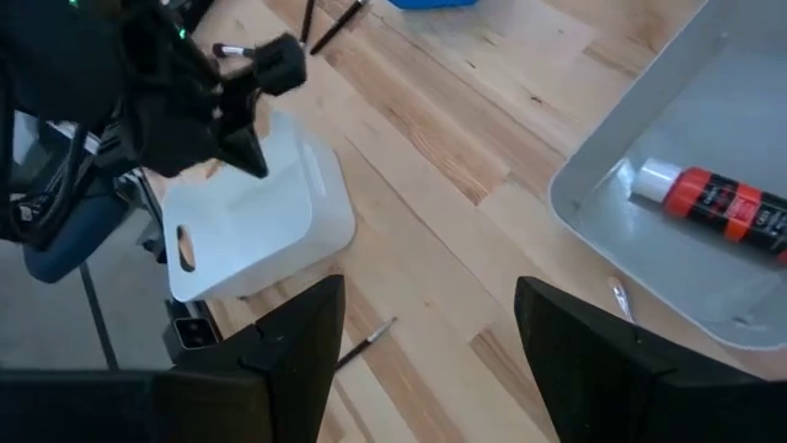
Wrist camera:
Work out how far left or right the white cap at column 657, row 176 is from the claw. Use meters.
Right by 0.169 m.

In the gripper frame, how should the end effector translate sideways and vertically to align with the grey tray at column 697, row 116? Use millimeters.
Right by 211 mm, then up by 28 mm.

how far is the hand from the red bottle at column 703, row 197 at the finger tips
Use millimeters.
237 mm.

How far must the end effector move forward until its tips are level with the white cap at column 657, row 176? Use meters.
0.169 m.

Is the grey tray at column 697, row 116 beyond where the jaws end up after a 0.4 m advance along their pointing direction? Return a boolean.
False

